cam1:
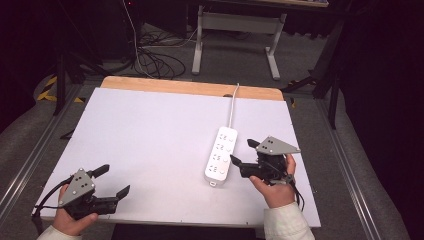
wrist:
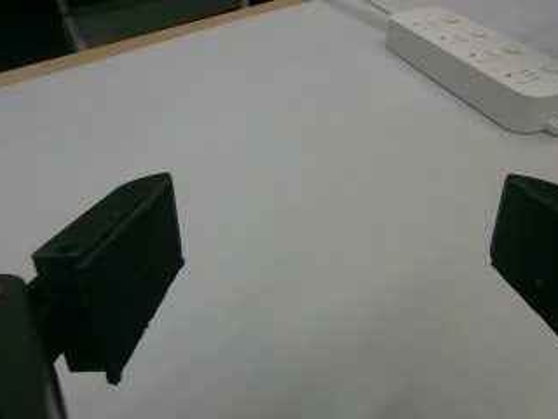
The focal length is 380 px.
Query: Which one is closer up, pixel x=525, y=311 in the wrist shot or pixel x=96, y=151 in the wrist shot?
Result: pixel x=525, y=311 in the wrist shot
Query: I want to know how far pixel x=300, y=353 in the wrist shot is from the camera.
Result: 173 millimeters
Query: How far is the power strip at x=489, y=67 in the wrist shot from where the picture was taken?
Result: 293 millimeters
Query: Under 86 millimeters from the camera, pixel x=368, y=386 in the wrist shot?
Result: no
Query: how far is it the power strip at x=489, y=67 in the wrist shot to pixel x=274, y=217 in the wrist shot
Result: 217 millimeters
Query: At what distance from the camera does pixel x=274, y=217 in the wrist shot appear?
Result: 239 millimeters
